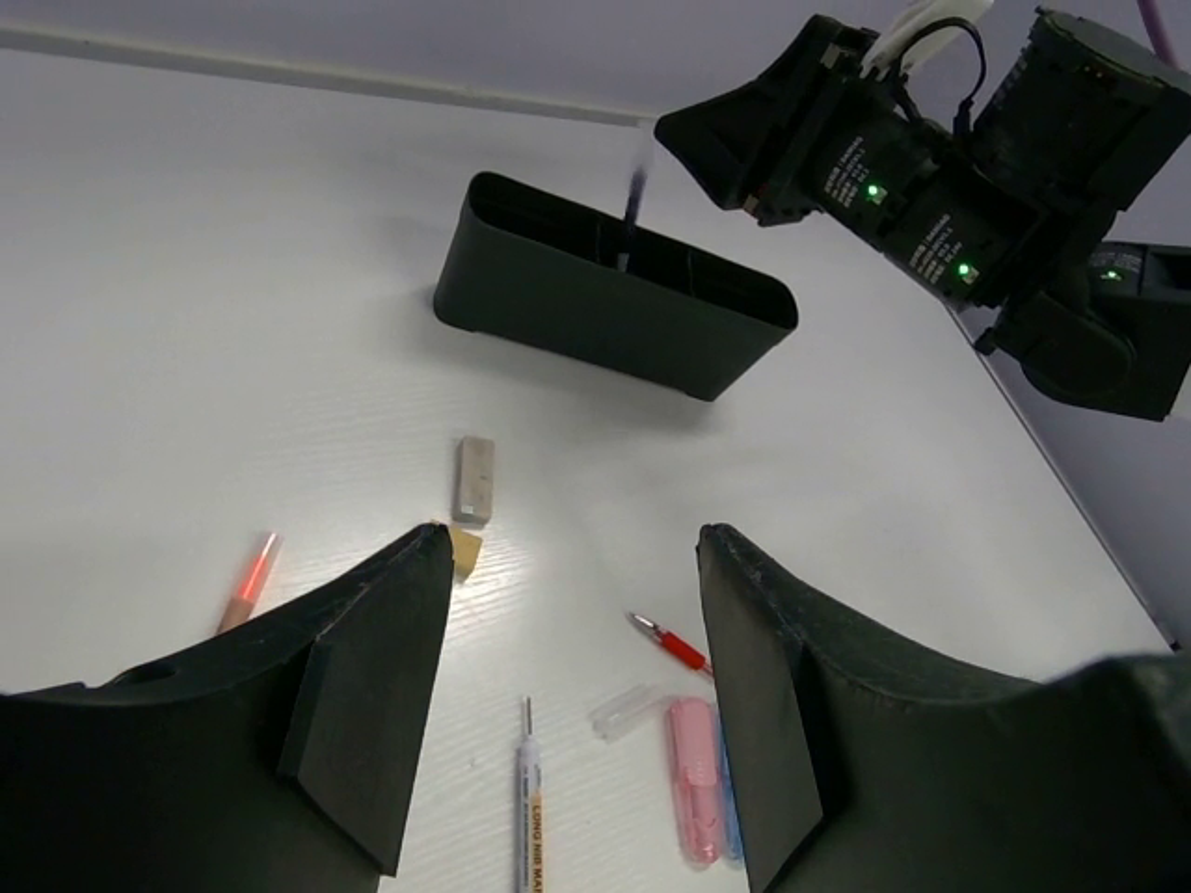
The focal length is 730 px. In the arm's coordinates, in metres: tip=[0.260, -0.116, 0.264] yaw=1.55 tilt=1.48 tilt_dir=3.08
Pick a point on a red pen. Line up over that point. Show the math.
Red pen: pixel (655, 633)
Where the gripper would land: (367, 763)
Error right in the image ≈ 0.158 m
Error up in the image ≈ 0.086 m
Image right, in the arm's axes = (cos(yaw), sin(yaw)) = (cos(1.55), sin(1.55)) = (0.021, 1.000)
Image up, in the arm's axes = (-sin(yaw), cos(yaw)) = (-1.000, 0.021)
Move = error right × image right + error up × image up = 0.158 × (0.021, 1.000) + 0.086 × (-1.000, 0.021) = (-0.083, 0.160) m
New position = tip + move = (0.260, -0.116) + (-0.083, 0.160) = (0.177, 0.044) m
Length of the move = √((-0.083)² + 0.160²) = 0.180 m
Lined up already (within 0.02 m)? 0.180 ≥ 0.02, so no
